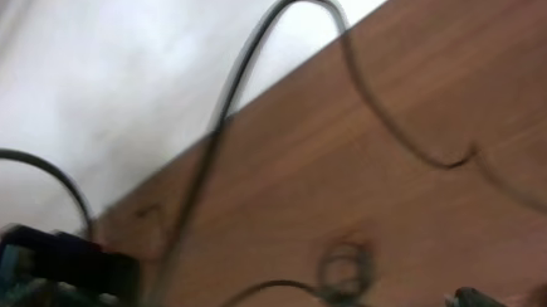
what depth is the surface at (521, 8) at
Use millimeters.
455 mm
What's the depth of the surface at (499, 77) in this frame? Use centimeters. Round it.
46 cm
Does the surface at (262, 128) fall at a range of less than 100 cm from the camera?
yes
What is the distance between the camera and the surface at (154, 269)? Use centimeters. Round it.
81 cm
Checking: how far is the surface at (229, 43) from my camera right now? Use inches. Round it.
22 in
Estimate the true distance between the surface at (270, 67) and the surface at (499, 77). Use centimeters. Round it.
31 cm
